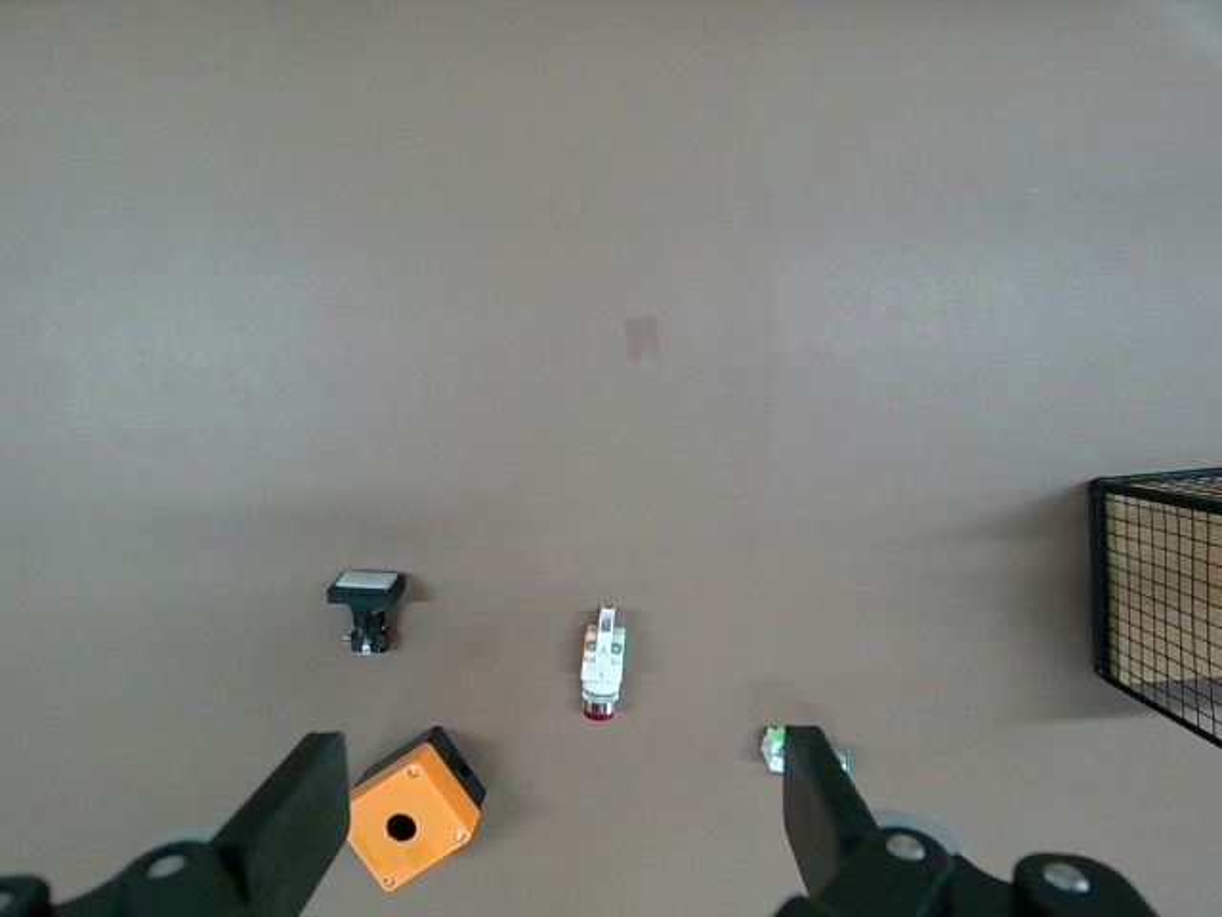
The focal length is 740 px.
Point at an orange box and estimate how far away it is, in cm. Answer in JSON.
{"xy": [417, 801], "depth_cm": 52.6}
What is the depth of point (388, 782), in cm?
52.6
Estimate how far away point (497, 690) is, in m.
0.585
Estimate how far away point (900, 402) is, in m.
0.559
